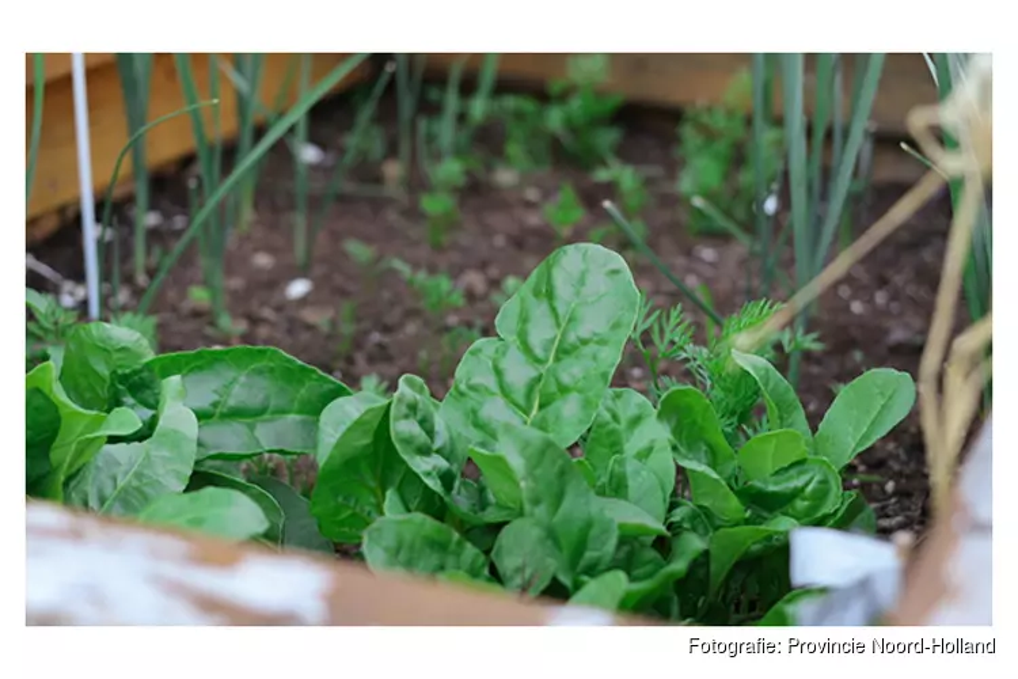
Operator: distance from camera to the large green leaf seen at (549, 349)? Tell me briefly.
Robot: That's 898 mm.
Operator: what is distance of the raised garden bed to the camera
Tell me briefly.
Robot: Approximately 1463 mm.
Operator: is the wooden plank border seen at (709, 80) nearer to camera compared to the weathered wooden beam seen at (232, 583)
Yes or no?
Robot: No.
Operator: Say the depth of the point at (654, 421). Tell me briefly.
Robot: Approximately 874 mm.
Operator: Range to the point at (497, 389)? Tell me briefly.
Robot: Depth: 900 mm.
